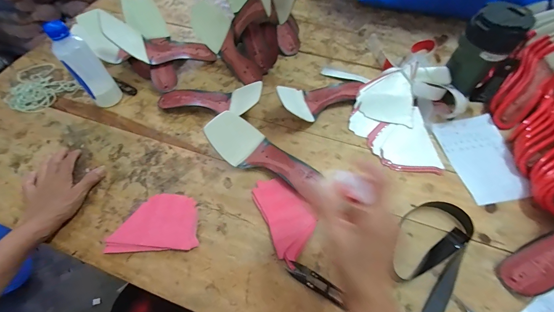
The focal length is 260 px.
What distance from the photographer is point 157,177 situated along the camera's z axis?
467 mm

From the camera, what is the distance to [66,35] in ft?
1.444

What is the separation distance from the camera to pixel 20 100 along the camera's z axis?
1.869 ft

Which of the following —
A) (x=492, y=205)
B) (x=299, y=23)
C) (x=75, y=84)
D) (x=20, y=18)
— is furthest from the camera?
(x=20, y=18)

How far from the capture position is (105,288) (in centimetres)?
96.1

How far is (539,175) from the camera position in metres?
0.452

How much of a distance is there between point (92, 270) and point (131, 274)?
0.817m

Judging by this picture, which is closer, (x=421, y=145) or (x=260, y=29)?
(x=421, y=145)

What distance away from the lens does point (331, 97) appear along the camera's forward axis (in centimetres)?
56.8

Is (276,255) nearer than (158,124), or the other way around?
(276,255)

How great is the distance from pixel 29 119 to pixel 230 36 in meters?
0.476

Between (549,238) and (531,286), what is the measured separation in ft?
0.237

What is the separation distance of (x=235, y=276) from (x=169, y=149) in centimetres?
27.0

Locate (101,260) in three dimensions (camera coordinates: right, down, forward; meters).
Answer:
(-0.269, 0.160, 0.389)

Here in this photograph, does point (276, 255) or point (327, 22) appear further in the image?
point (327, 22)

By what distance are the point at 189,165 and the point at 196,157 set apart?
0.070 feet

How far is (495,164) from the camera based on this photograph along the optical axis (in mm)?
499

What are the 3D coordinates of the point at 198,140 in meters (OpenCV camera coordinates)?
(-0.159, -0.031, 0.514)

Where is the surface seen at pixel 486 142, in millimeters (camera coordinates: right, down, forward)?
(420, -26, 523)

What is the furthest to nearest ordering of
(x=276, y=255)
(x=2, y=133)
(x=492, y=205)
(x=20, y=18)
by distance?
(x=20, y=18) > (x=2, y=133) > (x=492, y=205) > (x=276, y=255)

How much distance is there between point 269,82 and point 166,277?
0.448 m

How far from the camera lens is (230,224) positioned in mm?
425

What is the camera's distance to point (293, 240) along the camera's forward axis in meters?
0.402
